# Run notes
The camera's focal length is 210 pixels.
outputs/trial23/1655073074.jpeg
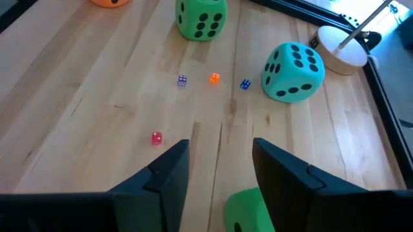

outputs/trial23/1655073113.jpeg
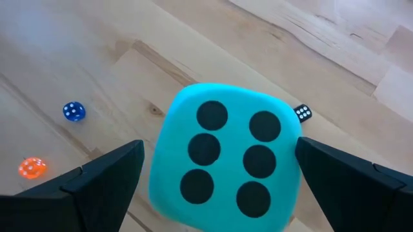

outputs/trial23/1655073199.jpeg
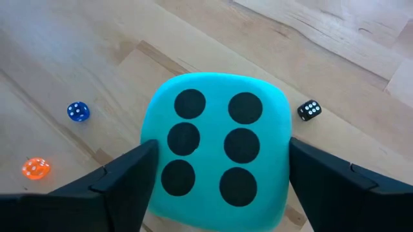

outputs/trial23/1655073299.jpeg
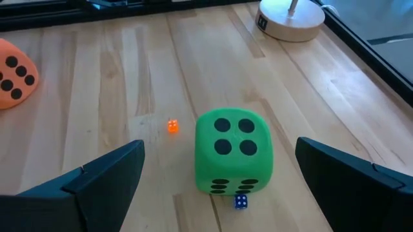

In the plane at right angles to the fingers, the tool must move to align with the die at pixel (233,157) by 2 cm to the right and 5 cm down.
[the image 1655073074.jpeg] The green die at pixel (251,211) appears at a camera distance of 21 cm.
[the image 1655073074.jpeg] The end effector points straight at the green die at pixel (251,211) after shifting 4 cm to the right and 11 cm down.
